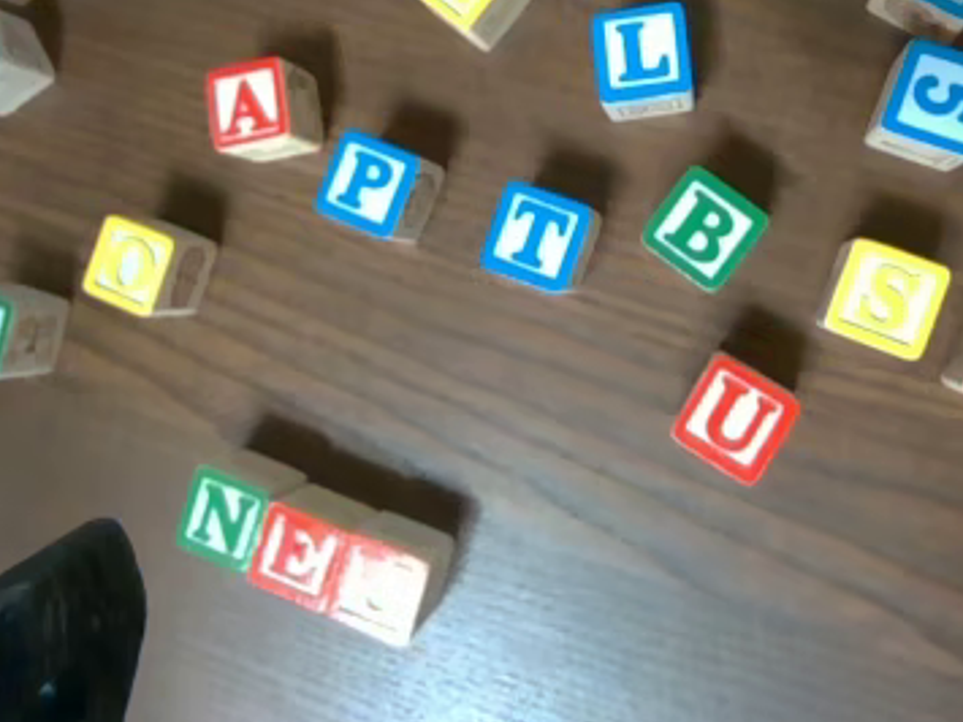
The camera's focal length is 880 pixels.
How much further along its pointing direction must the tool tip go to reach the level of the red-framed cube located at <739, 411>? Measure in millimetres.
Approx. 156 millimeters.
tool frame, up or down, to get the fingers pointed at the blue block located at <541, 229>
Down.
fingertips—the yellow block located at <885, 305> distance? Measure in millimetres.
Approx. 201 millimeters.
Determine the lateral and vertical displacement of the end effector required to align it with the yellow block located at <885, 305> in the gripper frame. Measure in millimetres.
Right by 101 millimeters; down by 55 millimeters.
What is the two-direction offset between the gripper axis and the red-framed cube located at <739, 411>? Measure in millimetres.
Right by 58 millimeters; down by 88 millimeters.
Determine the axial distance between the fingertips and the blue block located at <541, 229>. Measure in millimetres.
Approx. 192 millimeters.
